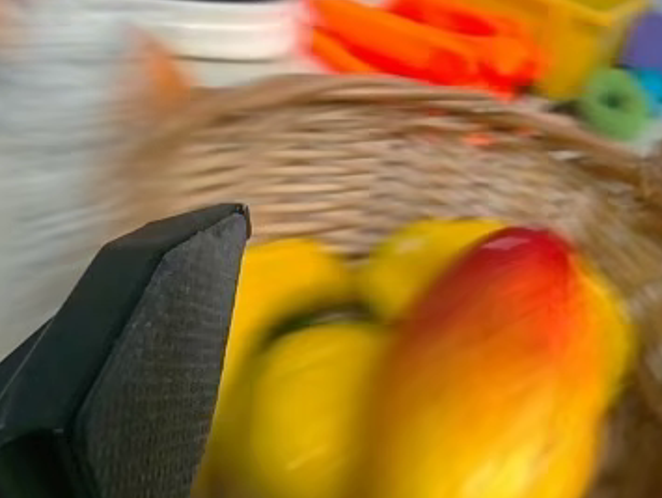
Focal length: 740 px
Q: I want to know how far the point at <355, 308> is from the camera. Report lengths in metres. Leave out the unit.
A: 0.241
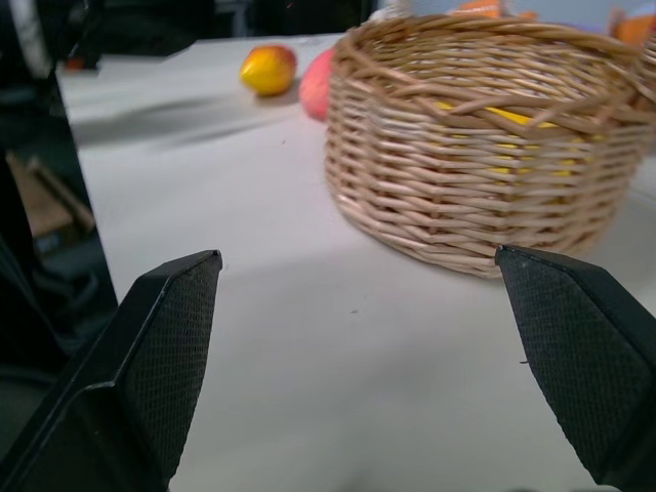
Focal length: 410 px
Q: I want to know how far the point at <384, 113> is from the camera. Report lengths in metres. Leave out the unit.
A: 0.201
